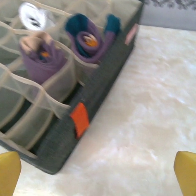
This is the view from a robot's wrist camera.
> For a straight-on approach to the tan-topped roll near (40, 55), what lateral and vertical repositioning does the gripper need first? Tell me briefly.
Correction is 3.2 in to the left and 1.0 in up.
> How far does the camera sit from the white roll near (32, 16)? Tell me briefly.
Roughly 11.5 in.
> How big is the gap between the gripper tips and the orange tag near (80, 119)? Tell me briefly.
Estimated at 4.3 in.
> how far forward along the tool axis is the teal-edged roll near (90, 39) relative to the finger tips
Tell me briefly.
I'd say 7.9 in.
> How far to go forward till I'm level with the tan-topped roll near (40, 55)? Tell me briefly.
Estimated 6.7 in.
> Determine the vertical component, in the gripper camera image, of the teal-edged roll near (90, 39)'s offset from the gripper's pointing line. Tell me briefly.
A correction of 1.8 in up.
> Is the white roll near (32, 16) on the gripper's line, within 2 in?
no
